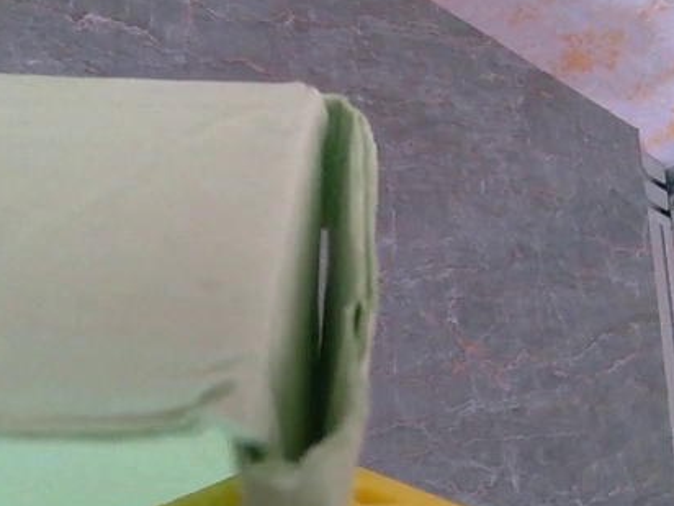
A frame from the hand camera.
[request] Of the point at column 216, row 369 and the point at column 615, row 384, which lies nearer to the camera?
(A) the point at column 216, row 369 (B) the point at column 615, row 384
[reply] A
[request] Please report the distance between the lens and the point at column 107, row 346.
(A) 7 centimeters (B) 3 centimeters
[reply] A
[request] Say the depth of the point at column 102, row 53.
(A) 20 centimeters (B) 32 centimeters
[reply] B
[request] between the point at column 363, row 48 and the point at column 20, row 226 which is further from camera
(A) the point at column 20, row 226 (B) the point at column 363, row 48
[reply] B
